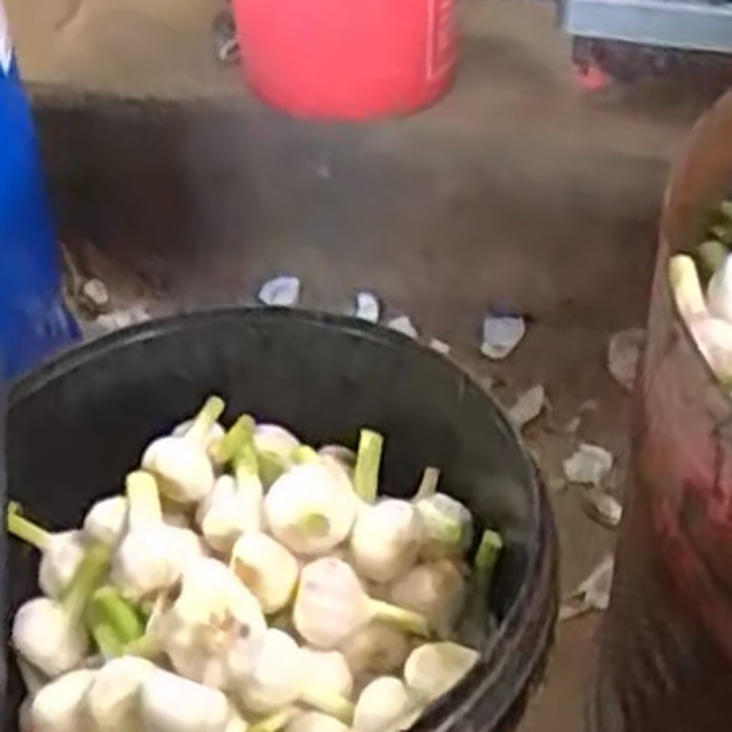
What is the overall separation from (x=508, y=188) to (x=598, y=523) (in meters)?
0.333

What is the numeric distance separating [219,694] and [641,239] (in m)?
0.660

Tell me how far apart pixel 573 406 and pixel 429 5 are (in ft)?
1.380

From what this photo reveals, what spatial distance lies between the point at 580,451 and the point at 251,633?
58.6 centimetres

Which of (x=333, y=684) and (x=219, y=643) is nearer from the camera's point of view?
(x=219, y=643)

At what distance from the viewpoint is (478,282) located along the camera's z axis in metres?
1.280

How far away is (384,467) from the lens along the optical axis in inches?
32.31

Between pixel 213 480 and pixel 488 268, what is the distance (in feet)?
1.770

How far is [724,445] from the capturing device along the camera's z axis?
1.926ft

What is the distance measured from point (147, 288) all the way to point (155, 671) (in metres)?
0.774

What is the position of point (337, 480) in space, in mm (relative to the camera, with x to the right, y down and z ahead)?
(-18, 72, 774)

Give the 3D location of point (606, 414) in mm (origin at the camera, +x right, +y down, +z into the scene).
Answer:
(235, 48, 1212)

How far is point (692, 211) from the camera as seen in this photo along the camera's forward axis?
2.807 feet

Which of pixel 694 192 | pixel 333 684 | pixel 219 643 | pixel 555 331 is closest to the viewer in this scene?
pixel 219 643

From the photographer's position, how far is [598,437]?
3.946 feet

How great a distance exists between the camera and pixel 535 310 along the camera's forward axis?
4.156 feet

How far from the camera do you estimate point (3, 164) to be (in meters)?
0.949

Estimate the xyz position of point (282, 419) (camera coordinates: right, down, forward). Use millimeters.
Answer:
(-58, 36, 840)

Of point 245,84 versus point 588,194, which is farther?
point 245,84

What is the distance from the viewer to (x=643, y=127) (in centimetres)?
116.7

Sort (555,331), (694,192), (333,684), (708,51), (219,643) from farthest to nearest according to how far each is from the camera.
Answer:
(555,331)
(708,51)
(694,192)
(333,684)
(219,643)

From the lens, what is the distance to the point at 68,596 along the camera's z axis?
79.9 cm

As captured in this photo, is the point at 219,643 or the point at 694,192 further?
the point at 694,192
